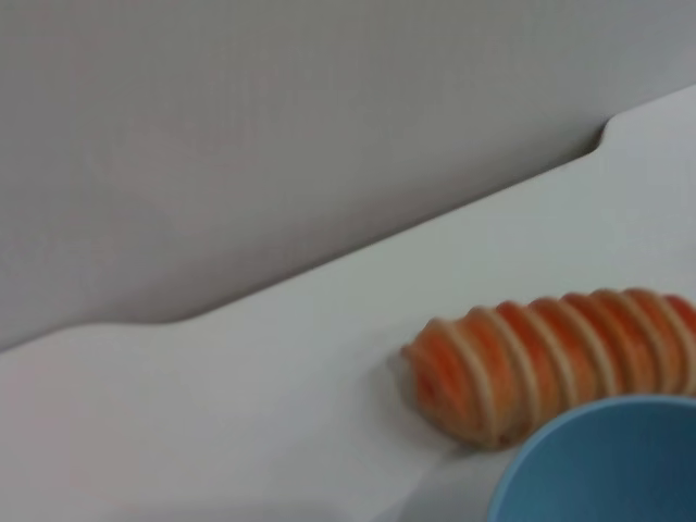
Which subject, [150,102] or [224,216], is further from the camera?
[224,216]

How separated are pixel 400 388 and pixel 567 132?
26.0cm

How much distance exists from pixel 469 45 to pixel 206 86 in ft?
0.496

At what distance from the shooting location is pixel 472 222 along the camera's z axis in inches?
15.57

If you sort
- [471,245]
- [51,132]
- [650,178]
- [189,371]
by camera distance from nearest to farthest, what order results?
[51,132]
[189,371]
[471,245]
[650,178]

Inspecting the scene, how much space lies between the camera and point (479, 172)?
440 mm

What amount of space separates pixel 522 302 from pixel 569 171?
0.432 ft

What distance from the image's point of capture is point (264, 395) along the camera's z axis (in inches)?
11.68

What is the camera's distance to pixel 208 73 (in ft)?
0.892

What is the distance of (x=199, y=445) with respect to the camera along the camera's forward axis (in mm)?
277

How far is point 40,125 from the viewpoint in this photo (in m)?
0.247

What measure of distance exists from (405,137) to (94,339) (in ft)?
0.638

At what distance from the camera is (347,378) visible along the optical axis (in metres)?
0.307

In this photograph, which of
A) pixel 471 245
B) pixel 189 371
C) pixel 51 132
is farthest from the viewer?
pixel 471 245

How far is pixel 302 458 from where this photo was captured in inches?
10.91

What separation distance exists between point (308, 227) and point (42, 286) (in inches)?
5.57

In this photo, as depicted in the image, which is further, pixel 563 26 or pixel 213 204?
pixel 563 26

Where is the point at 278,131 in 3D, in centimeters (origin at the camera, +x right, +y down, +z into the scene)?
(-2.9, -6.3, 31.5)

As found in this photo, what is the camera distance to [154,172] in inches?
11.40

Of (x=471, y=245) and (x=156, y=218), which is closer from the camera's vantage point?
(x=156, y=218)

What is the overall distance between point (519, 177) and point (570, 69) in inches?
3.23

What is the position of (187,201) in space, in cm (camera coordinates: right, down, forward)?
(-7.2, -2.9, 31.1)

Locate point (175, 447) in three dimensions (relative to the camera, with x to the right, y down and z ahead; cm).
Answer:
(-6.8, 7.6, 27.5)
